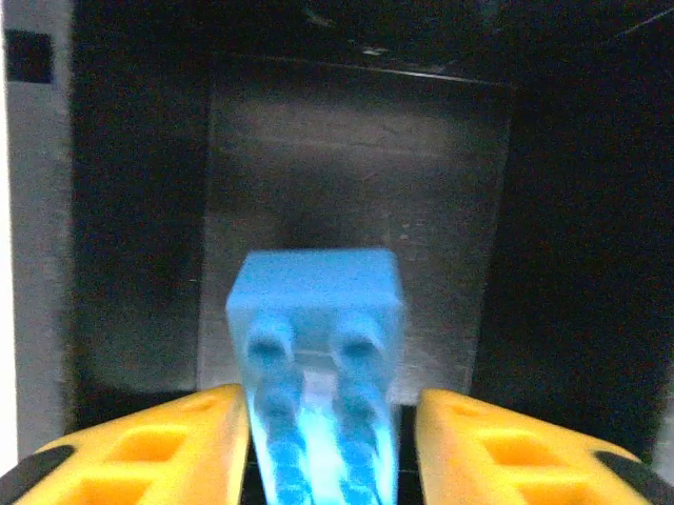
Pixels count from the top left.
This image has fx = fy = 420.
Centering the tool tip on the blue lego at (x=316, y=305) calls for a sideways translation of 3 millimetres left.
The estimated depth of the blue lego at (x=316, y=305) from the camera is 78 millimetres.
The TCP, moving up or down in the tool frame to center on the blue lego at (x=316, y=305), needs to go 29 millimetres up.
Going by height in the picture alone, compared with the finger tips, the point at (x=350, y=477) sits lower.
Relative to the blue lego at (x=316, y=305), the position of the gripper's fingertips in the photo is lower.
